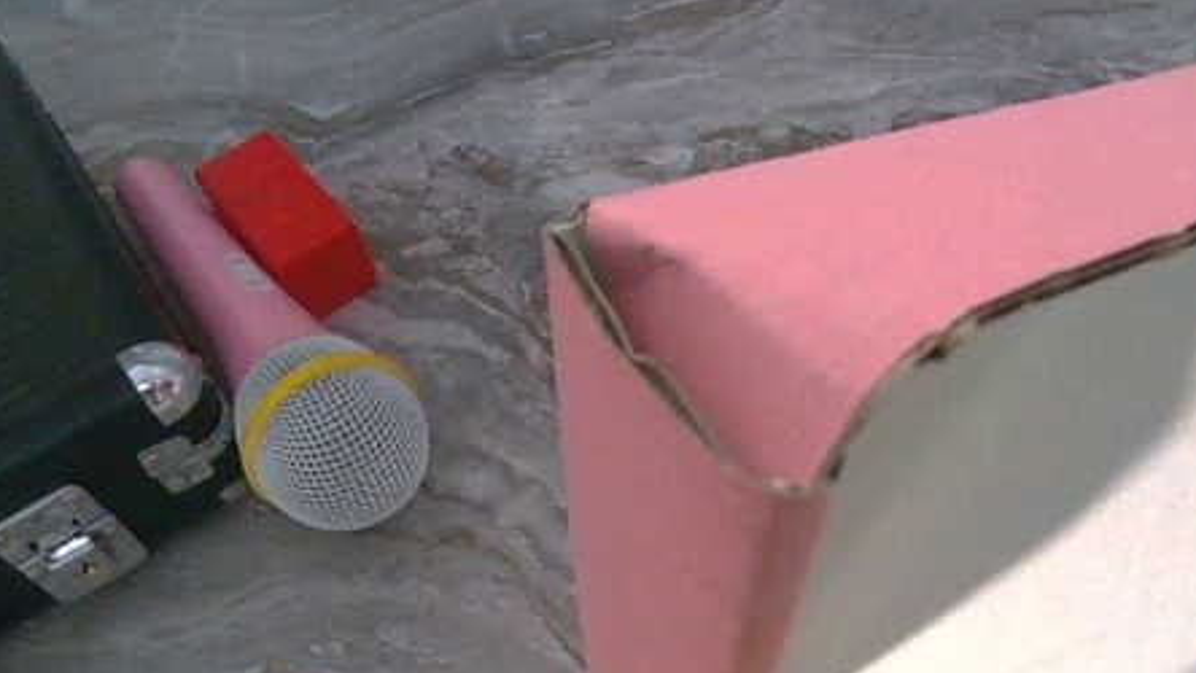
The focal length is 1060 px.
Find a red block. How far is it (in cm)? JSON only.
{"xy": [276, 211], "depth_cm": 33.9}
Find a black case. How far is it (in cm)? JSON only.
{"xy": [1, 418], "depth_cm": 25.9}
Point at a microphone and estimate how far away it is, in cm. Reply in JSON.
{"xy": [329, 426], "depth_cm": 27.7}
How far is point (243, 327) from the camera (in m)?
0.306
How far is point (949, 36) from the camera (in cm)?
40.4
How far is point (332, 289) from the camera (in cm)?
34.7
